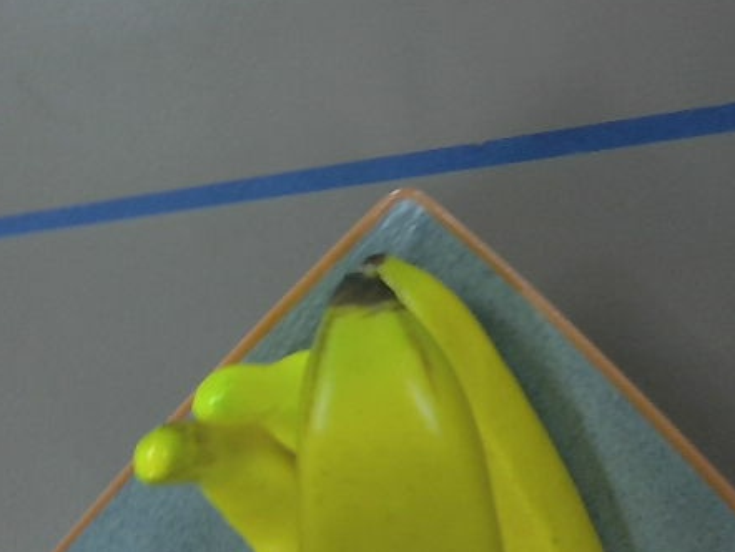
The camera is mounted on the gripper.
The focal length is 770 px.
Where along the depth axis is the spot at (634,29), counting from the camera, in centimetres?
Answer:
28.4
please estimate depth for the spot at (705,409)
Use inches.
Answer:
11.0
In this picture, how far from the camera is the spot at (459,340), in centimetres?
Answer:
22.6
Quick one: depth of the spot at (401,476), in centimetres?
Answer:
12.8
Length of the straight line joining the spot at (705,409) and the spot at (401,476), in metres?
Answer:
0.190
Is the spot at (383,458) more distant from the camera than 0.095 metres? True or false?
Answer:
true
